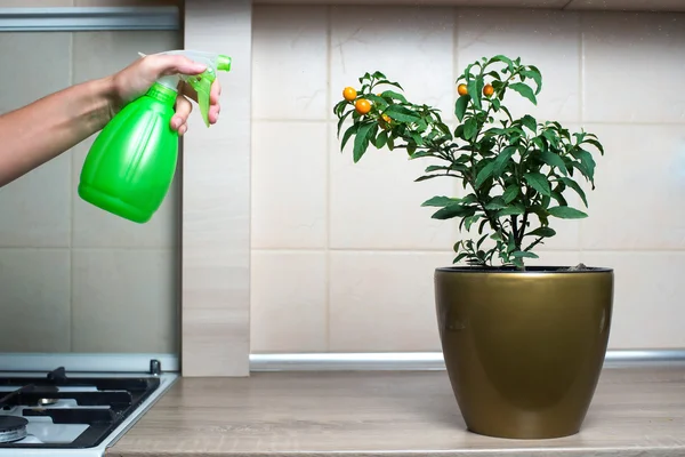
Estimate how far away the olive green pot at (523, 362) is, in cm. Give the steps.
Edge pixels: (438, 330), (610, 330)
Real span ≈ 18.0 cm
Apparent span = 610 − 438 = 172 px
Focal length ≈ 780 px
Depth = focal length × real span / apparent span = 780 × 18.0 / 172 = 81.6 cm
